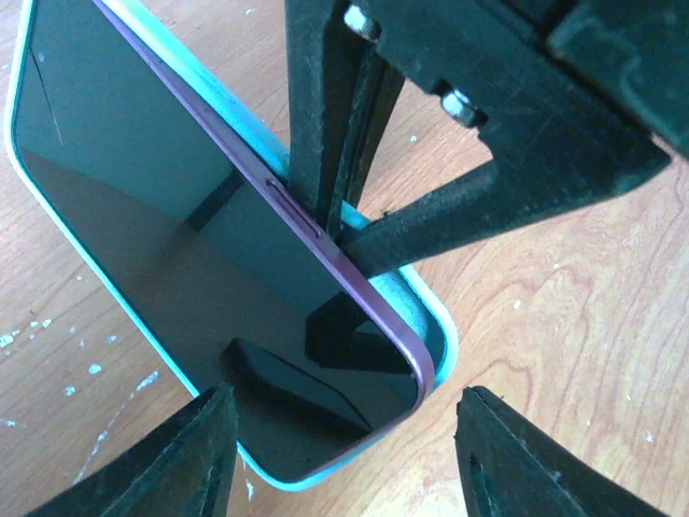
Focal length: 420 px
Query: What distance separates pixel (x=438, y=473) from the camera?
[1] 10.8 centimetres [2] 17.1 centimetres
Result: [2] 17.1 centimetres
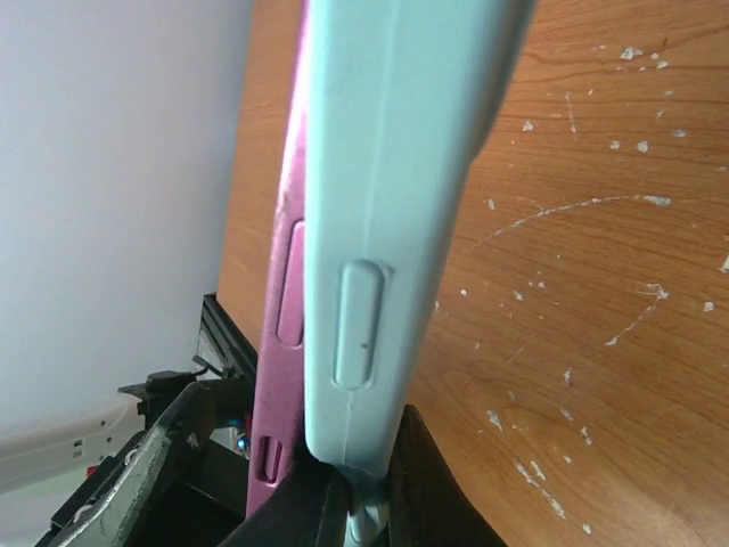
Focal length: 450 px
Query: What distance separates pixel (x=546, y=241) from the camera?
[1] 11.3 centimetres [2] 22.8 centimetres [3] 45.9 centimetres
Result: [2] 22.8 centimetres
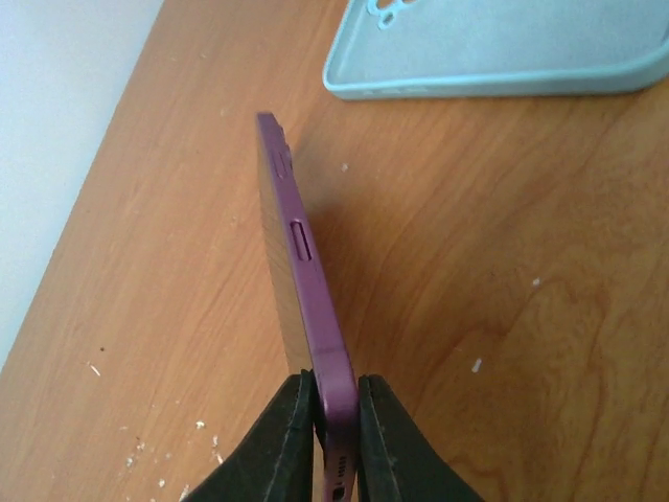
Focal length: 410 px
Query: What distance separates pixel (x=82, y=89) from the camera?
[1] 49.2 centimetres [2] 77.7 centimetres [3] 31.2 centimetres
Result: [1] 49.2 centimetres
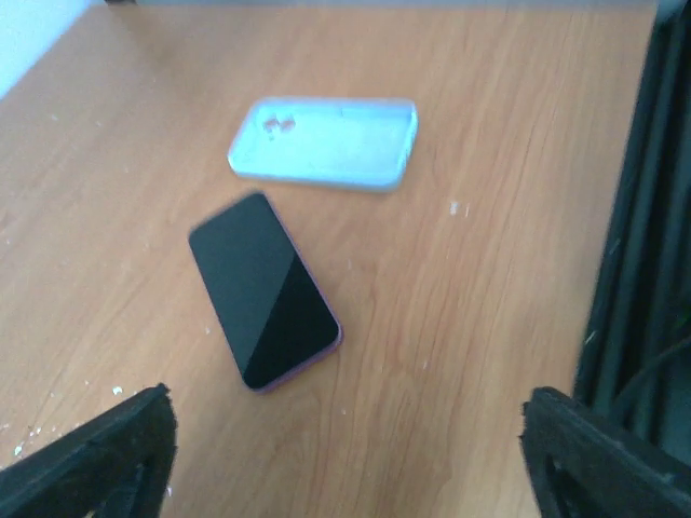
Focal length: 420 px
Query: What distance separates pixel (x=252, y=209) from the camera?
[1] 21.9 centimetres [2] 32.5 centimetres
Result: [2] 32.5 centimetres
